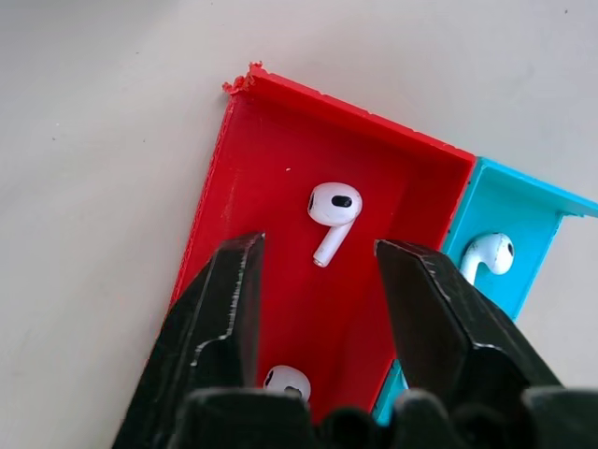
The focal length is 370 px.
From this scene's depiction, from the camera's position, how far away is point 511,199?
0.14 m

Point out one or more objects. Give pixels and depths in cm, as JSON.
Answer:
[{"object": "red tray", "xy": [252, 169], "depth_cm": 12.4}, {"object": "earbud", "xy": [329, 213], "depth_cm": 12.3}]

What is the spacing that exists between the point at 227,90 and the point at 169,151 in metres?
0.03

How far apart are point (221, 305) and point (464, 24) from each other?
0.13m

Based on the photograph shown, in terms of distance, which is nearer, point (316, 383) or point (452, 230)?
point (452, 230)

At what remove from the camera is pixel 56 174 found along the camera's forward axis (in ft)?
0.38

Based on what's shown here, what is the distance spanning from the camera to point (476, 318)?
0.218 feet

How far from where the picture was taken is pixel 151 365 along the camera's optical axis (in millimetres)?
62

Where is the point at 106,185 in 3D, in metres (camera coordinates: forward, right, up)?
(0.118, -0.061, 0.012)

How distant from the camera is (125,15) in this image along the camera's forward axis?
0.11 metres

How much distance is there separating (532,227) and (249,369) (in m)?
0.13

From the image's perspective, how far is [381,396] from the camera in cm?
12.0

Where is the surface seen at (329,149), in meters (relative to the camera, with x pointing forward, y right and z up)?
(0.127, 0.011, 0.026)

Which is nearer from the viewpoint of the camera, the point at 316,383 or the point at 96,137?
the point at 96,137

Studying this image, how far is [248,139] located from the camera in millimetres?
122

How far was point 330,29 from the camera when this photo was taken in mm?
121

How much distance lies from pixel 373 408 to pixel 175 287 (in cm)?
7.8
